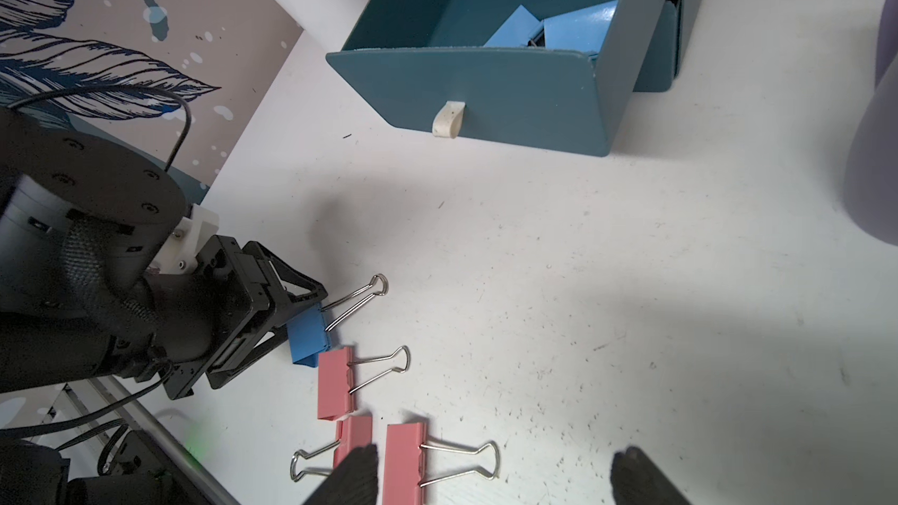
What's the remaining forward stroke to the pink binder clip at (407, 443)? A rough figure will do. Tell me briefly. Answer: 108mm more.
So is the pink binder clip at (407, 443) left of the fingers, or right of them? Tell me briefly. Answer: Left, judging by the image.
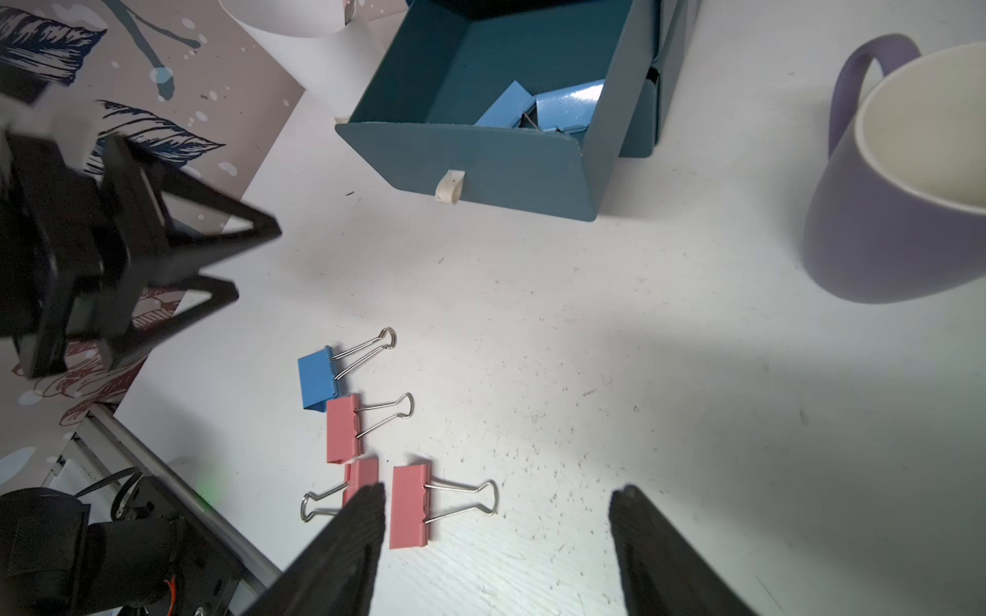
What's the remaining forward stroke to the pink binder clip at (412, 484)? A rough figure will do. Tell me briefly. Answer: 115mm more.
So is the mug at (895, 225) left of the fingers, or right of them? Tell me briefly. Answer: Right, judging by the image.
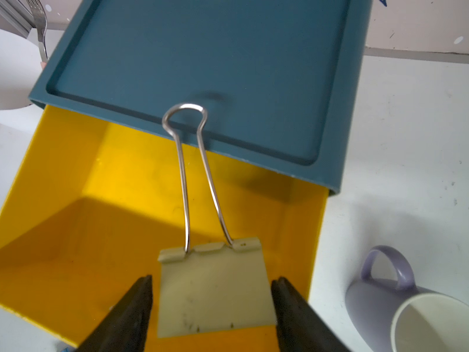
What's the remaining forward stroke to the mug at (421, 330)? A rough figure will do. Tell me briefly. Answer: 61mm more.
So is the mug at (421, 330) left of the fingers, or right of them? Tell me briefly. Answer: Right, judging by the image.
